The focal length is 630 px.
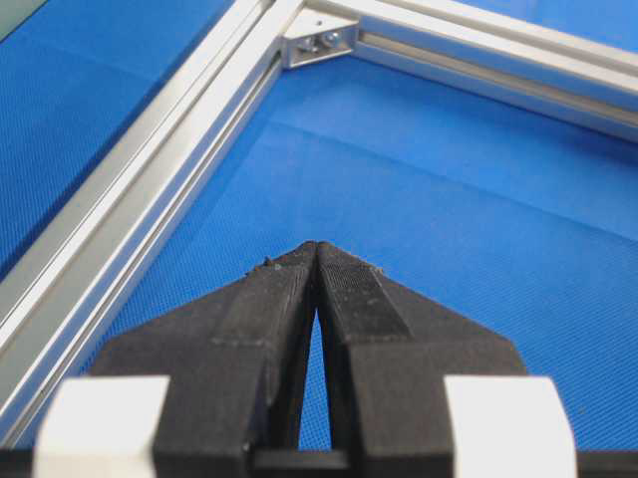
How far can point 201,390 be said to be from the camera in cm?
7.1

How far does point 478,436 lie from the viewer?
6.4 cm

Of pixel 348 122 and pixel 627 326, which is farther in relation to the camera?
pixel 348 122

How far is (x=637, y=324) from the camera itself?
0.739ft

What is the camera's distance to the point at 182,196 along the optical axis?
0.25 meters

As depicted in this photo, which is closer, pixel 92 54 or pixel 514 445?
pixel 514 445

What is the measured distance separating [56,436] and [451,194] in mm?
215

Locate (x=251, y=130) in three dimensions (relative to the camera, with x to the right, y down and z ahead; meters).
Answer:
(-0.025, -0.046, 0.279)

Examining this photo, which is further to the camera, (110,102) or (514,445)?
(110,102)

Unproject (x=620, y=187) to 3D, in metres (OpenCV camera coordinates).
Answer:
(0.132, -0.020, 0.266)

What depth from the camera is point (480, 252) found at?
241mm

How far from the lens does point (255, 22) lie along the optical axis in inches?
11.91

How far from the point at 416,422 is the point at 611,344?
0.593 ft

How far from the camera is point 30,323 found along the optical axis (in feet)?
0.65

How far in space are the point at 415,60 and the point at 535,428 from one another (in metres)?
0.25

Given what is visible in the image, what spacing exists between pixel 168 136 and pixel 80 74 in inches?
3.22

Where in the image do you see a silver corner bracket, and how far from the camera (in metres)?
(322, 39), 0.296 metres

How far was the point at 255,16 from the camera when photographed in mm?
302
